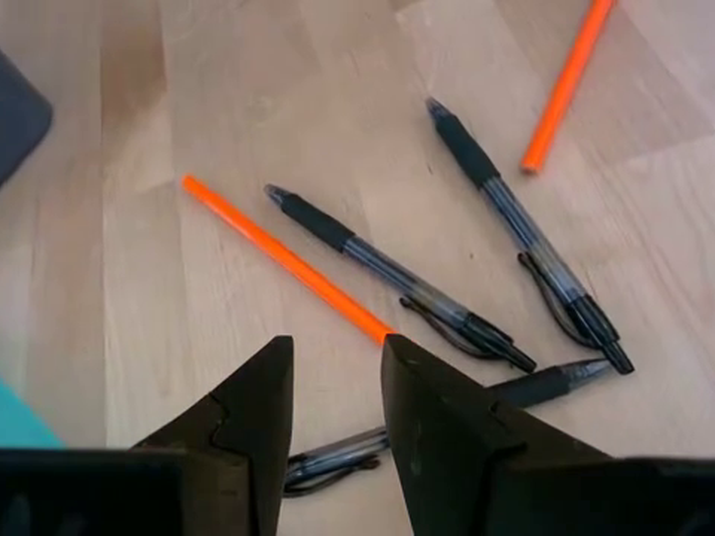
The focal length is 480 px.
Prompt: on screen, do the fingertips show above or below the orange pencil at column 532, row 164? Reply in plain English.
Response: In the 2D image, the fingertips are below the orange pencil at column 532, row 164.

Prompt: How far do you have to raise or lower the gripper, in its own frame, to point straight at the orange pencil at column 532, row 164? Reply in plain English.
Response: The up/down move of the end effector in its own frame that lines it up with the orange pencil at column 532, row 164 is 2.9 cm up.

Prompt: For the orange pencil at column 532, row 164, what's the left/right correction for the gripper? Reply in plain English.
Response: For the fingers to line up with the orange pencil at column 532, row 164, the hand should shift 8.9 cm right.

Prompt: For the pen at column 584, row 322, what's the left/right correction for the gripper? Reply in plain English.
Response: For the fingers to line up with the pen at column 584, row 322, the hand should shift 9.4 cm right.

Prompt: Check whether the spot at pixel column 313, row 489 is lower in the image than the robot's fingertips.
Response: Yes.

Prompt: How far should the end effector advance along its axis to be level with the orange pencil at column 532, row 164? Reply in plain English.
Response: Depth-wise, along the approach, the orange pencil at column 532, row 164 lies in front of the fingers by 11.1 cm.

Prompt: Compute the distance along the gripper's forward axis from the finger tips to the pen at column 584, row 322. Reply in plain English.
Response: The approach depth from the fingertips to the pen at column 584, row 322 is about 6.1 cm.

